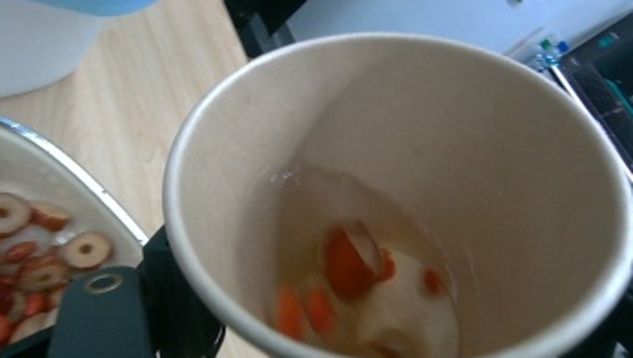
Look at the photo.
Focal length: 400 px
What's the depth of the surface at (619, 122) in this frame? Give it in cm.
The distance between the lens and the surface at (619, 122) is 142.5cm.
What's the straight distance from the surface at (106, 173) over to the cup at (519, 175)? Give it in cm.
The real-world distance between the surface at (106, 173) and the cup at (519, 175) is approximately 32.3cm.
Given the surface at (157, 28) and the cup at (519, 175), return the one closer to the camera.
Comparing the surface at (157, 28) with the cup at (519, 175), the nearer to the camera is the cup at (519, 175).
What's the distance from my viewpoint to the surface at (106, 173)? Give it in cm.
The surface at (106, 173) appears at a camera distance of 33.0cm.
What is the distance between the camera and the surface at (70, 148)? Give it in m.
Looking through the camera, the surface at (70, 148) is about 0.320m away.
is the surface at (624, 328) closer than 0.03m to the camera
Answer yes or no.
No
